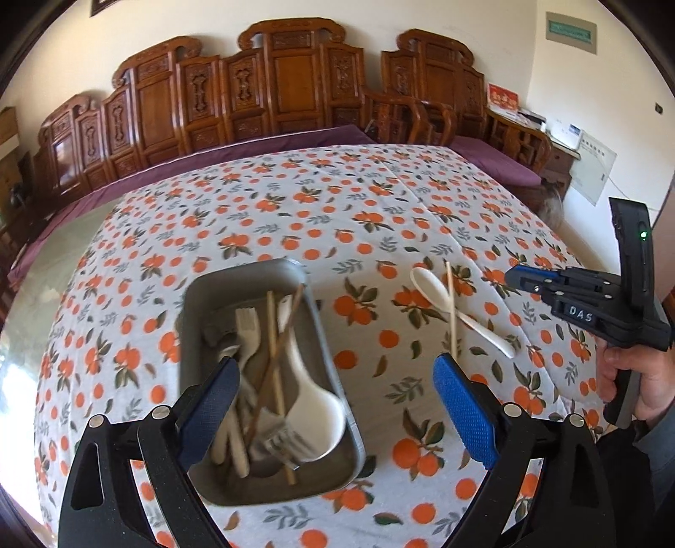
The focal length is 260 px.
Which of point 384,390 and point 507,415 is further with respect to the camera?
point 384,390

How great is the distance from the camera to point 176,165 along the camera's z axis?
0.91m

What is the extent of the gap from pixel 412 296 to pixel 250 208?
0.998 feet

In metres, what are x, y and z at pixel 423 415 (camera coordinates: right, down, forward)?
(0.077, 0.116, 0.203)

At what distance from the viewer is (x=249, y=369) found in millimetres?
227

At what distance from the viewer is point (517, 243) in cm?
37.5

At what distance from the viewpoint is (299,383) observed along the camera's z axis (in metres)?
0.21

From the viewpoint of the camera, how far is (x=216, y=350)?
0.782ft

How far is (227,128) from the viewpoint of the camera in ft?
3.28

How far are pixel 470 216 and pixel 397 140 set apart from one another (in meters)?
0.62

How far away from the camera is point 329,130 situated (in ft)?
3.54

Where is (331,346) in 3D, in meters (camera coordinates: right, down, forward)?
(-0.006, 0.059, 0.252)

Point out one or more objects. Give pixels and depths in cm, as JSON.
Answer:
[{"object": "tray", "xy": [253, 491], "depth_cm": 15.5}]

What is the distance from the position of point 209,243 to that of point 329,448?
326mm

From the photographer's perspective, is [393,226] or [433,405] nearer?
[433,405]

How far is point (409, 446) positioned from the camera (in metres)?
0.18

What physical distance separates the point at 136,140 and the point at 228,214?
114.4cm

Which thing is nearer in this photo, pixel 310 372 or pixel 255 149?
pixel 310 372
